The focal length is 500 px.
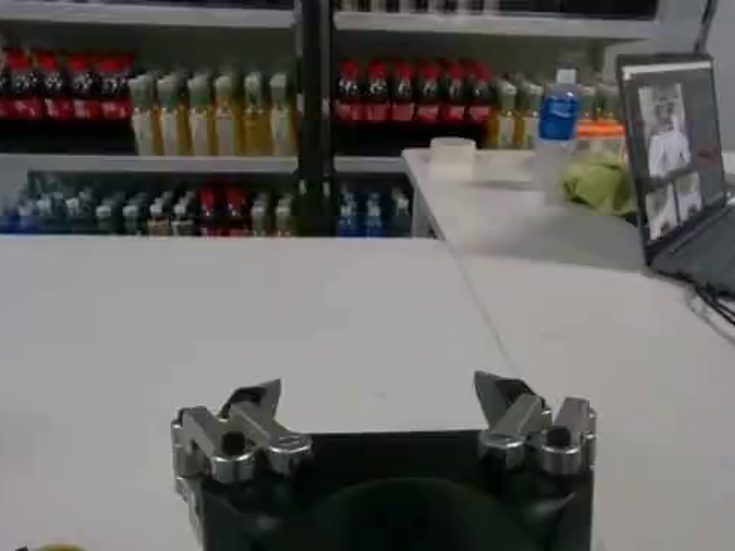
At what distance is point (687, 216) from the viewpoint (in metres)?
0.70

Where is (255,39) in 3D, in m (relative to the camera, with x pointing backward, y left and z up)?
(-1.554, 0.351, 0.735)

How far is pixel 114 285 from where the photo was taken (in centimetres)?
52.9

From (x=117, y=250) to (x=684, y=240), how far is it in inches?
29.39

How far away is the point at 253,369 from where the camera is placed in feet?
1.33

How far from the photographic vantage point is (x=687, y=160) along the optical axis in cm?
70.9

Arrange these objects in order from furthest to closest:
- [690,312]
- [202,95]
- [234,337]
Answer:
[202,95] > [690,312] > [234,337]

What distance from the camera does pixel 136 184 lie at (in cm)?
158.3

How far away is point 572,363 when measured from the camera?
43.0 centimetres

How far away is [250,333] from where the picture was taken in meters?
0.46

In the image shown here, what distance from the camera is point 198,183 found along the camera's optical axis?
5.185ft

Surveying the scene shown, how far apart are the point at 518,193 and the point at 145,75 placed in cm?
105.5

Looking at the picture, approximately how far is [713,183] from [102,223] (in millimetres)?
1444

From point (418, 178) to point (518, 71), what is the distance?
0.89 metres

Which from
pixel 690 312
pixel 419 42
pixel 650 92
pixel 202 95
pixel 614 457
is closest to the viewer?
pixel 614 457

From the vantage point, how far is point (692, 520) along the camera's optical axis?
0.941 feet

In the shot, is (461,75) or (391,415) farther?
(461,75)

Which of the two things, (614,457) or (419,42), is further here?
(419,42)

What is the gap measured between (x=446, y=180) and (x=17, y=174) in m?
1.44

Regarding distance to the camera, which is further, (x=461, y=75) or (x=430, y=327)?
(x=461, y=75)

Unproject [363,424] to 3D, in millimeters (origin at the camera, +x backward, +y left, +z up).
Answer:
(-354, 3, -107)

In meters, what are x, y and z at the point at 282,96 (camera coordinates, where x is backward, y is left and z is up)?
(-1.324, 0.227, 0.474)

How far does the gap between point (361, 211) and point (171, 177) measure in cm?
62.5
